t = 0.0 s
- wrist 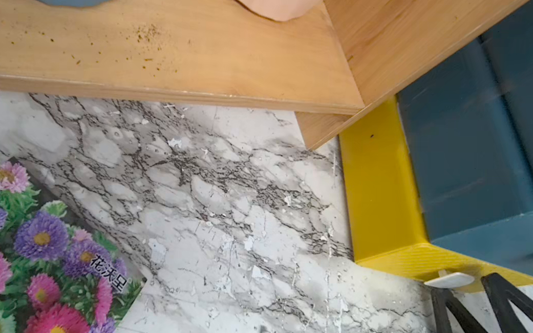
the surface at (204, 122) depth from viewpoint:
31.2 cm.
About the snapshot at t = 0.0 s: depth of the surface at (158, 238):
24.0 cm.
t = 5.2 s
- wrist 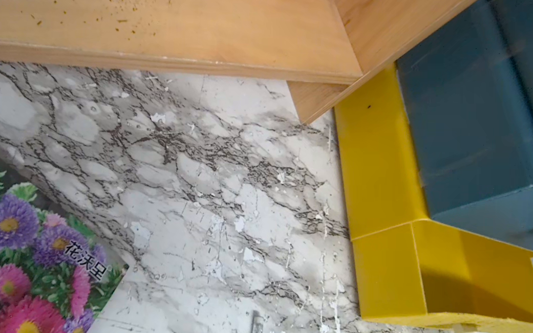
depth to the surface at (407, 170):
30.1 cm.
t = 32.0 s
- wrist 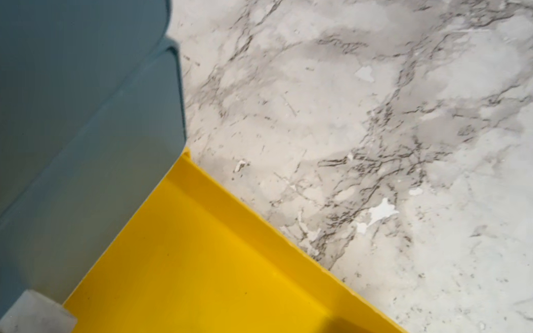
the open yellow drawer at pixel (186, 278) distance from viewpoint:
21.7 cm.
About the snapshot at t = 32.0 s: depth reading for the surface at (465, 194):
27.8 cm.
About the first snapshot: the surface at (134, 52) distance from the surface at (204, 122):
11.5 cm.
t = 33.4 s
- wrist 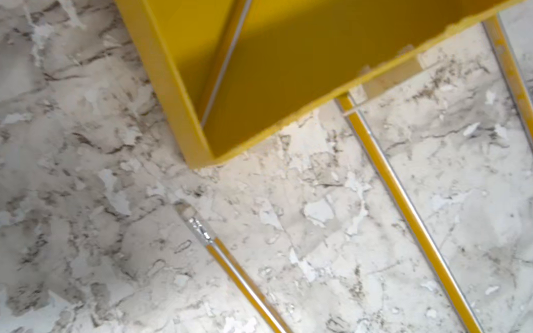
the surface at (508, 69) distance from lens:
23.4 cm.
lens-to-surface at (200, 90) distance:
16.5 cm.
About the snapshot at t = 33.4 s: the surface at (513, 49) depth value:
23.7 cm.
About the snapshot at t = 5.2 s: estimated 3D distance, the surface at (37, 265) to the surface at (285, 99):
26.5 cm.
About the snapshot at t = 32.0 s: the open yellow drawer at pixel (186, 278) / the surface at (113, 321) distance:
5.2 cm.
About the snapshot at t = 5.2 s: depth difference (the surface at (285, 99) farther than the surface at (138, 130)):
11.4 cm.
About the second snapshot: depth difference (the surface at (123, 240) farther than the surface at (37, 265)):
4.9 cm.
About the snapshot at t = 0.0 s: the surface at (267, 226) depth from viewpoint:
30.5 cm.
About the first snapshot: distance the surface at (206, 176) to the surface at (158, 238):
6.9 cm.
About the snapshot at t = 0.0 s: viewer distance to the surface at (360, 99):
33.1 cm.
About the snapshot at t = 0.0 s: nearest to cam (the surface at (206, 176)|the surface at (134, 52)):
The surface at (134, 52).
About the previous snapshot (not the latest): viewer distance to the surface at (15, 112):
6.4 cm.
